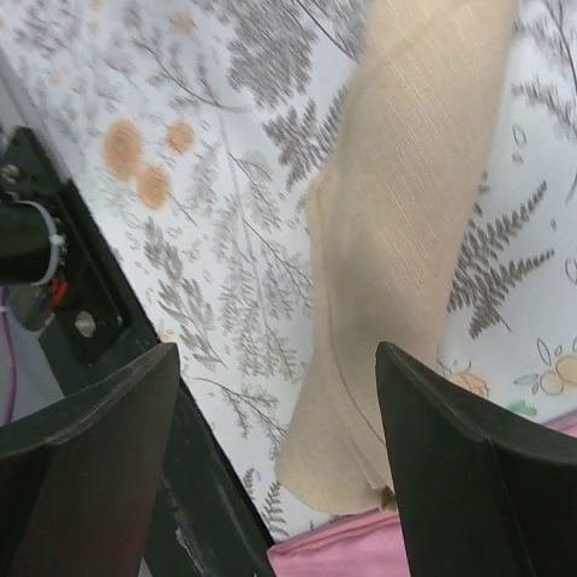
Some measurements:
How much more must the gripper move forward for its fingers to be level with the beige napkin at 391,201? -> 6.6 cm
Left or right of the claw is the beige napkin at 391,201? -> right
